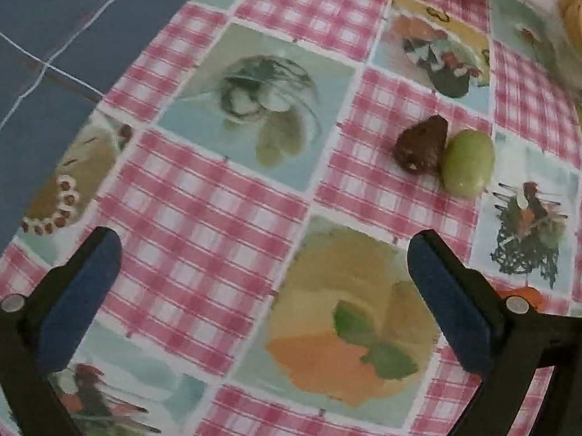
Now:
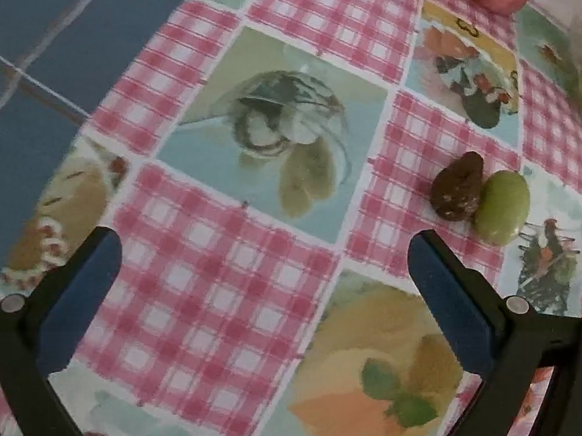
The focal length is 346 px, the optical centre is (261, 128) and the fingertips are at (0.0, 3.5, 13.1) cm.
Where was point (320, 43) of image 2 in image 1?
[296, 32]
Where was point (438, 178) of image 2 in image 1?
[401, 137]
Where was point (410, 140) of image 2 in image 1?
[377, 108]
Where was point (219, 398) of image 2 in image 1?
[199, 330]
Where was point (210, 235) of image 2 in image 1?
[197, 183]
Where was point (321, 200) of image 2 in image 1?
[293, 156]
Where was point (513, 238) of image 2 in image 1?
[482, 191]
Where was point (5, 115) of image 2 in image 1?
[32, 98]
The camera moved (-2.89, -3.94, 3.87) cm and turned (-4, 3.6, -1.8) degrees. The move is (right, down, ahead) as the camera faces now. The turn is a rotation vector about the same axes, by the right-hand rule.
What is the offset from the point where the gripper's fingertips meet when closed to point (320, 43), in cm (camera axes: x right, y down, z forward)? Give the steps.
Same point in image 1: (296, 32)
Lens distortion: small
With the camera's turn undone = (296, 32) rotated by (4, -3.6, 1.8) degrees = (278, 7)
Parallax in x = 278 - 320 = -42 px
Pixels from centre = 278 - 261 = 17 px
Depth = (focal length * move right - pixels from centre * move ahead) / parallax = (346 * (-2.89) - 17 * 3.87) / (-42) = (-999.94 - 65.79) / (-42) = -1065.73 / (-42) = 25.4 cm
Right of the camera: about 4.5 cm
Down from the camera: about -6.5 cm
Offset = (right, down, depth) - fingertips = (4.5, -6.5, 25.4) - (0.0, 3.5, 13.1) = (4.5, -10.0, 12.3) cm
Would the fingertips close on that exact spot? no
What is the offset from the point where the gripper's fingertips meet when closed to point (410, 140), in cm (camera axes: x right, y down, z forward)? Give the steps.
Same point in image 1: (377, 108)
Lens distortion: too large to triangulate
Estimated depth: about 22.3 cm
Right of the camera: about 10.3 cm
Down from the camera: about 0.8 cm
Offset = (right, down, depth) - fingertips = (10.3, 0.8, 22.3) - (0.0, 3.5, 13.1) = (10.3, -2.7, 9.2) cm
Would the fingertips close on that exact spot? no
